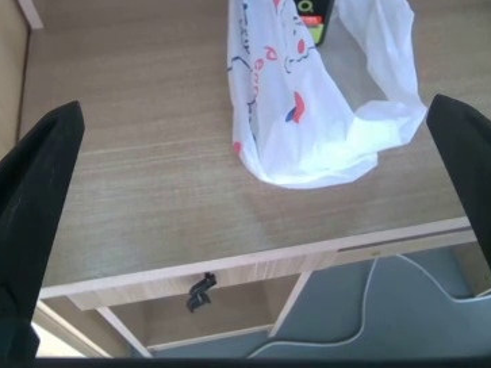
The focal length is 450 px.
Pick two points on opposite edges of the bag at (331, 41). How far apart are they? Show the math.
Real size ≈ 20.1 cm
Endpoints: (227, 50), (410, 35)
Apparent size = √((410 - 227)² + (50 - 35)²) = 184 px
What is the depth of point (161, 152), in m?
0.449
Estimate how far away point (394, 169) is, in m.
0.436
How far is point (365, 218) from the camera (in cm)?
40.8
